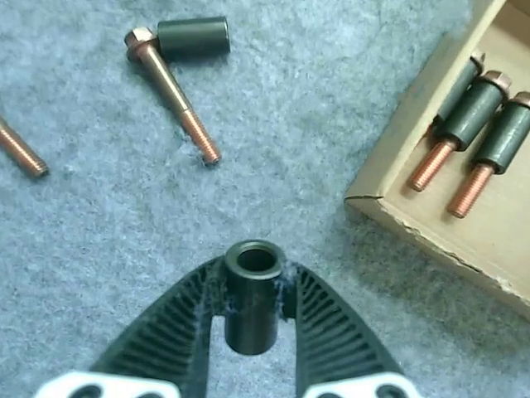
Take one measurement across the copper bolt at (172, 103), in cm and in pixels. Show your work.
Actual size ≈ 7.2 cm
Endpoints: (132, 30), (205, 162)
Size in the image = √((205 - 132)² + (162 - 30)²) = 151 px
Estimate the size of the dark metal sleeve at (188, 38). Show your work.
Actual size ≈ 3.4 cm
Endpoints: (159, 41), (229, 34)
Size in the image = √((229 - 159)² + (41 - 34)²) = 70 px
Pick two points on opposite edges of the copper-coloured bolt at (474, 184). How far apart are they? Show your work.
Actual size ≈ 3.2 cm
Endpoints: (454, 215), (488, 164)
Size in the image = √((488 - 454)² + (215 - 164)²) = 61 px
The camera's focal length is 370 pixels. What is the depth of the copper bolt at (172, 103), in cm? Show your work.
Depth = focal length × actual size / size in the image = 370 × 7.2 / 151 = 17.6 cm
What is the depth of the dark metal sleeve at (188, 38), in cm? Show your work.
Depth = focal length × actual size / size in the image = 370 × 3.4 / 70 = 18.0 cm
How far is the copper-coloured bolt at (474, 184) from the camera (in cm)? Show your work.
Depth = focal length × actual size / size in the image = 370 × 3.2 / 61 = 19.4 cm
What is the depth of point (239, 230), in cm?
19.9
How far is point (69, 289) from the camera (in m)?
0.190
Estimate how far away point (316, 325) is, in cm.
9.7
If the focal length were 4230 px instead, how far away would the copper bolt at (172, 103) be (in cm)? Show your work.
Depth = focal length × actual size / size in the image = 4230 × 7.2 / 151 = 201.7 cm
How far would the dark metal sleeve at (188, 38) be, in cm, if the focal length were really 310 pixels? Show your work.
Depth = focal length × actual size / size in the image = 310 × 3.4 / 70 = 15.1 cm
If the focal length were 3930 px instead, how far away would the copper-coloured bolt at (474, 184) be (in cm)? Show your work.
Depth = focal length × actual size / size in the image = 3930 × 3.2 / 61 = 206.2 cm
